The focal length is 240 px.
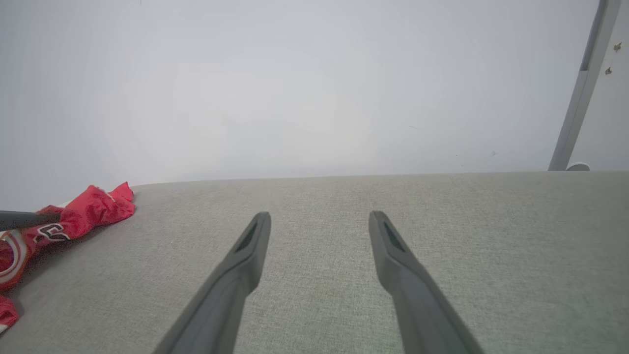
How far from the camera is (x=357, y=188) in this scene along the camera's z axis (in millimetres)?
345

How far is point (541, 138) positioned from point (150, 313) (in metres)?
0.64

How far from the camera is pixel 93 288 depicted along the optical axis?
26.5 cm

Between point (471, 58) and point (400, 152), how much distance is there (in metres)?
0.20

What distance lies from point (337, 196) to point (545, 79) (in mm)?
409

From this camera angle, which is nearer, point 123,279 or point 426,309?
point 426,309

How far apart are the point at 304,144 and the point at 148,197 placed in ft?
1.09

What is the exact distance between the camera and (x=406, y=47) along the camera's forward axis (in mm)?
409

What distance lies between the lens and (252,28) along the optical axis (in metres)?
0.43

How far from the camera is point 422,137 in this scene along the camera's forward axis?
0.48 metres

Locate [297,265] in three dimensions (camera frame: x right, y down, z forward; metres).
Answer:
(-0.016, 0.089, 0.235)

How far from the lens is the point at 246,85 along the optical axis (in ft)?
1.58

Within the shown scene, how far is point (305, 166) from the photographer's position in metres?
0.55

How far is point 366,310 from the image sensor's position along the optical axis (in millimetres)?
187

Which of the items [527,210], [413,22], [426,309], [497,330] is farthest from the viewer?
[413,22]

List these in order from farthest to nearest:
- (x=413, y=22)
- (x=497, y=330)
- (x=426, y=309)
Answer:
(x=413, y=22)
(x=497, y=330)
(x=426, y=309)

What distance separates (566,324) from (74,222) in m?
0.58

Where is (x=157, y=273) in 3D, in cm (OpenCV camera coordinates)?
(-17.4, 11.0, 26.4)

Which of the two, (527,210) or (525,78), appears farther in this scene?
(525,78)

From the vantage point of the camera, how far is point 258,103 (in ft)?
1.63

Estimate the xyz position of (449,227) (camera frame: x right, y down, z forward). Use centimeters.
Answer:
(14.2, 5.5, 24.9)

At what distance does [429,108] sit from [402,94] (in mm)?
60

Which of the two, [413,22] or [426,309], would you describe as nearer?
[426,309]
